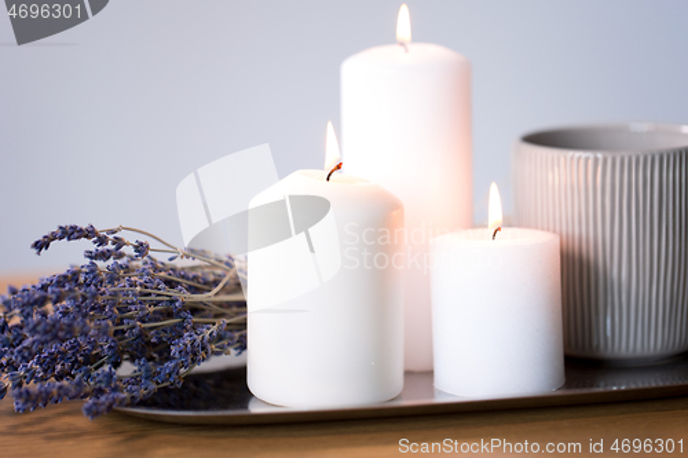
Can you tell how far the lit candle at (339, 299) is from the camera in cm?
46.1
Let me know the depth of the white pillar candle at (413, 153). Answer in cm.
51.4
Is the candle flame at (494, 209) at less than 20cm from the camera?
No.
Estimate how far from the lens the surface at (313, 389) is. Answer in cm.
46.5
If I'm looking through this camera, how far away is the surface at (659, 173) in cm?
49.9
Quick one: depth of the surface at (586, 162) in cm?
50.5
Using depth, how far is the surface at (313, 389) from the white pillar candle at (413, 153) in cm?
12.7
